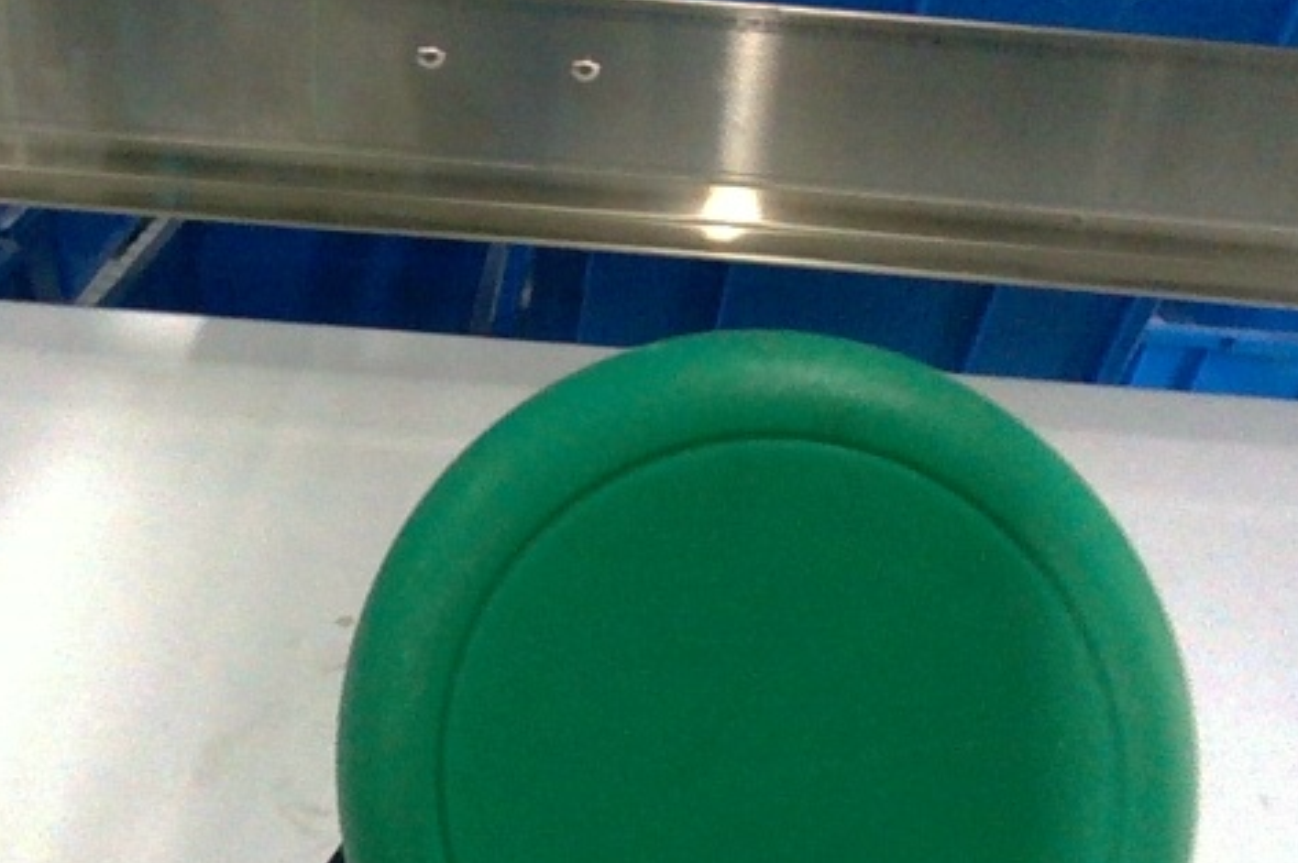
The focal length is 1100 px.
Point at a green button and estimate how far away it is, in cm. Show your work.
Position in the image: (771, 718)
Edge pixels: (339, 710), (1192, 710)
Apparent size = 1192 - 339 = 853 px
True size ≈ 5.0 cm
Depth = focal length * true size / apparent size = 1100 * 5.0 / 853 = 6.4 cm
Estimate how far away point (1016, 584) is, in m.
0.062
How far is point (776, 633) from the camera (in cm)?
6.2
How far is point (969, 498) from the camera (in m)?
0.061
